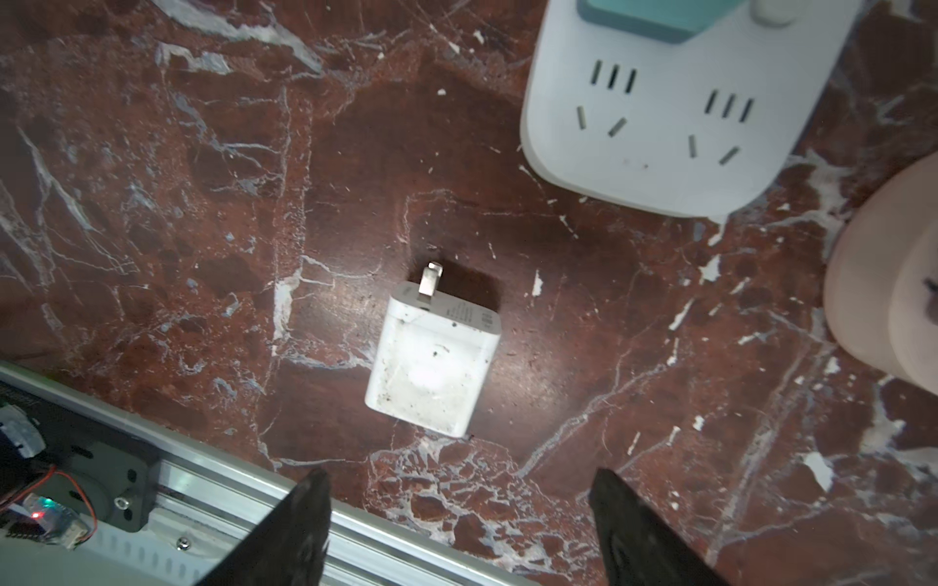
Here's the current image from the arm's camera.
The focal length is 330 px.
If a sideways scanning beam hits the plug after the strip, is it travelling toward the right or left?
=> left
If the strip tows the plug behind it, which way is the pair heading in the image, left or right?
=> right
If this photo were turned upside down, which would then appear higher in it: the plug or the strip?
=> the plug
